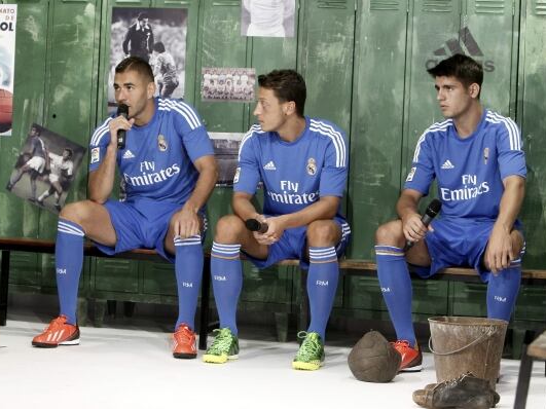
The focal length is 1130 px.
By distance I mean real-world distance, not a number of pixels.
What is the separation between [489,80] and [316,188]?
1.09m

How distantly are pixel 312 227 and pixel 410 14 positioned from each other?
53.9 inches

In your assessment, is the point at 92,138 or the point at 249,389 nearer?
the point at 249,389

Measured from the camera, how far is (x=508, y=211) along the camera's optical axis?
4356 mm

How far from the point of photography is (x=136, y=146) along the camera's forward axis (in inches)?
197

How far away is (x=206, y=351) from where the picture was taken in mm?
4532

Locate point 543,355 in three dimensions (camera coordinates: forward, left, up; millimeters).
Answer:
(2277, -548, -305)

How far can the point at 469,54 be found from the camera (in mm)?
5266

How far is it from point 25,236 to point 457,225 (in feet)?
7.62

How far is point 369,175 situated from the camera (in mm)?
5377

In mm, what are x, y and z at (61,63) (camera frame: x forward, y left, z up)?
(5692, 1070, 714)

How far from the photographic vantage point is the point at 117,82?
4909mm

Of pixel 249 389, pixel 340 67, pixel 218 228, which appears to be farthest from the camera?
pixel 340 67

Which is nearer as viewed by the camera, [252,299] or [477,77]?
[477,77]

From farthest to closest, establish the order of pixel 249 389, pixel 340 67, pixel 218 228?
pixel 340 67 > pixel 218 228 > pixel 249 389

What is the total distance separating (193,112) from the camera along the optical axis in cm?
499

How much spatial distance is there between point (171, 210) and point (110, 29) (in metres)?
1.21

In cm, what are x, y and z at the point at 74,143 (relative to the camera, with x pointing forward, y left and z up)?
(569, 100, 31)

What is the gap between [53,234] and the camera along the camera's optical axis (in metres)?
5.72

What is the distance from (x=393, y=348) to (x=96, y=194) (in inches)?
62.7

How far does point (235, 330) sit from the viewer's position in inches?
181

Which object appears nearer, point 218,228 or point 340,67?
point 218,228

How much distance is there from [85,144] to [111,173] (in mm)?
862
